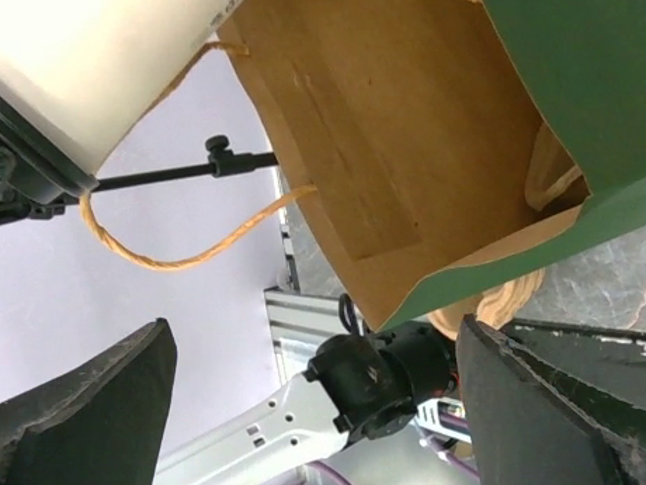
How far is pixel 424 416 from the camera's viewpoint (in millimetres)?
626

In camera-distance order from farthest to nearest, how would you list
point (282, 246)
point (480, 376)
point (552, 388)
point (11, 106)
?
point (282, 246), point (11, 106), point (480, 376), point (552, 388)

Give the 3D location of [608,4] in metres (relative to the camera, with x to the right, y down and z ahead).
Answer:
(0.094, -0.078, 0.202)

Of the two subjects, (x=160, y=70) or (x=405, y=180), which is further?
(x=405, y=180)

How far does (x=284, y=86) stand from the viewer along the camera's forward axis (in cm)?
27.5

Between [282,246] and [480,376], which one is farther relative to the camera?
[282,246]

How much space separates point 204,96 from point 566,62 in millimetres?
660

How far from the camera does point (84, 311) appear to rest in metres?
0.695

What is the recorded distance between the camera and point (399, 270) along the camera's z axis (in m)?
0.253

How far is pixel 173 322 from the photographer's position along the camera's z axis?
0.763m

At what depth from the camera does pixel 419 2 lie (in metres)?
0.339

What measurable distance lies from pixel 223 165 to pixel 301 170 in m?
0.300

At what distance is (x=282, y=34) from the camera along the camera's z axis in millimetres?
290

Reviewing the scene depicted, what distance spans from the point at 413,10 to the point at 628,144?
0.192 meters

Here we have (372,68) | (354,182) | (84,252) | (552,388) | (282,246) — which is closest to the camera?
(552,388)

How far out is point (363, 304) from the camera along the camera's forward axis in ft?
0.784

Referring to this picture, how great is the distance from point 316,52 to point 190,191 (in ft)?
1.662

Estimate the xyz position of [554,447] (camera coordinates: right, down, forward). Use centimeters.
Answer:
(3.5, 3.1, 9.0)

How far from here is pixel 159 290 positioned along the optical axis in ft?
2.463

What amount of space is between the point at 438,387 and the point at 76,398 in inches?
19.39

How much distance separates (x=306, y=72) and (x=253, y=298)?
22.73 inches

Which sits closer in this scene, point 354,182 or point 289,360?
point 354,182

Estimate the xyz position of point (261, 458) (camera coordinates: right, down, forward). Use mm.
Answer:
(-46, 163, 451)
